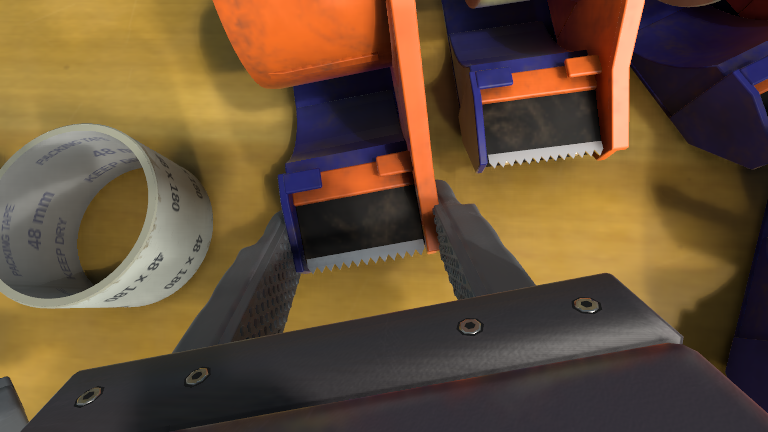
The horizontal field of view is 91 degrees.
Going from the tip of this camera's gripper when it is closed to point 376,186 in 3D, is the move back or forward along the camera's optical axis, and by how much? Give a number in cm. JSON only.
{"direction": "back", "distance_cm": 2.5}

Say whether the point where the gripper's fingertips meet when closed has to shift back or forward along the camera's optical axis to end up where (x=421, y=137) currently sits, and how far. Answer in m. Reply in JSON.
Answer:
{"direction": "back", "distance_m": 0.046}

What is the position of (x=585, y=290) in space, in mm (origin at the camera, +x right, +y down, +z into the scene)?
(37, 14, 70)

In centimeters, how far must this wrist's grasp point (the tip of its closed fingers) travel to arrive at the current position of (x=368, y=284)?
3.7

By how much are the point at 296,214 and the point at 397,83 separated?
2.74 inches

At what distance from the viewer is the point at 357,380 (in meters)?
0.06

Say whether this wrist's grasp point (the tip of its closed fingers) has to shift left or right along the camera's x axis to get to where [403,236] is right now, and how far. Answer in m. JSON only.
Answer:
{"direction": "right", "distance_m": 0.018}

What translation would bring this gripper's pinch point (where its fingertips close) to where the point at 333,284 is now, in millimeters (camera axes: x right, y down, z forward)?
(-17, 35, 12)

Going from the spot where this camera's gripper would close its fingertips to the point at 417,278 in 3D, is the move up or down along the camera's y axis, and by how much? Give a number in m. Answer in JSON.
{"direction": "down", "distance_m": 0.032}

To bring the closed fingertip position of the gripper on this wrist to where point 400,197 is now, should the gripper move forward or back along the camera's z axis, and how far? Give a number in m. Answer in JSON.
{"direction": "back", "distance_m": 0.023}

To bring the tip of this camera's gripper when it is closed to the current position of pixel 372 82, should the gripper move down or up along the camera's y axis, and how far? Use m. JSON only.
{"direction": "up", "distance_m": 0.075}

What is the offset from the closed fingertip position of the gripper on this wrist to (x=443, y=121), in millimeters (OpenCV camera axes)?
(44, -54, 28)

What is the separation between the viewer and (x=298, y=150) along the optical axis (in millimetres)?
185

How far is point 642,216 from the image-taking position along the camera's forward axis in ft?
0.64

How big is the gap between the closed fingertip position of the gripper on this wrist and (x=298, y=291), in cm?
5.4

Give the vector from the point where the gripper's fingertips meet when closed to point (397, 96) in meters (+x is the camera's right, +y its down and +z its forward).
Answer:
(0.016, -0.056, -0.010)

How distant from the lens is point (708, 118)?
18.1 centimetres

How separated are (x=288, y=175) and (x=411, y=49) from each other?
7.2 centimetres

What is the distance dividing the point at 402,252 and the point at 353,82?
0.349 ft

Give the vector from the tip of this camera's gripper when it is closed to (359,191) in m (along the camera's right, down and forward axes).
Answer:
(-0.001, -0.011, -0.025)
